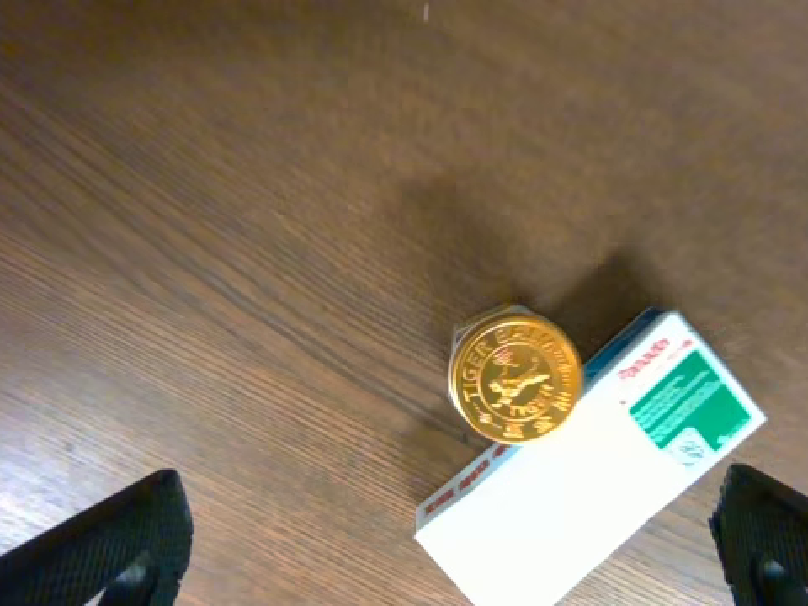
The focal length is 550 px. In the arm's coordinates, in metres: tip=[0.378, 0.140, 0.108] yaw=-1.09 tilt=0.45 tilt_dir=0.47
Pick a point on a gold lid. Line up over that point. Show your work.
Gold lid: pixel (514, 367)
Going straight down, the gripper lands at: (454, 414)
Error right in the image ≈ 0.018 m
Error up in the image ≈ 0.014 m
Image right, in the arm's axes = (cos(yaw), sin(yaw)) = (cos(-1.09), sin(-1.09)) = (0.462, -0.887)
Image up, in the arm's axes = (-sin(yaw), cos(yaw)) = (0.887, 0.462)
Move = error right · image right + error up · image up = 0.018 · (0.462, -0.887) + 0.014 · (0.887, 0.462) = (0.021, -0.009) m
New position = tip + move = (0.378, 0.140) + (0.021, -0.009) = (0.399, 0.131) m
Distance to move = √(0.021² + (-0.009)²) = 0.023 m
Already lined up (within 0.02 m)? 0.023 ≥ 0.02, so no
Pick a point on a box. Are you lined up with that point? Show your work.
Box: pixel (551, 499)
Going straight down, the gripper lands at: (454, 414)
Error right in the image ≈ 0.034 m
Error up in the image ≈ -0.035 m
Image right, in the arm's axes = (cos(yaw), sin(yaw)) = (cos(-1.09), sin(-1.09)) = (0.462, -0.887)
Image up, in the arm's axes = (-sin(yaw), cos(yaw)) = (0.887, 0.462)
Move = error right · image right + error up · image up = 0.034 · (0.462, -0.887) + (-0.035) · (0.887, 0.462) = (-0.015, -0.046) m
New position = tip + move = (0.378, 0.140) + (-0.015, -0.046) = (0.363, 0.094) m
Distance to move = √((-0.015)² + (-0.046)²) = 0.048 m
Lined up (within 0.02 m)? 0.048 ≥ 0.02, so no
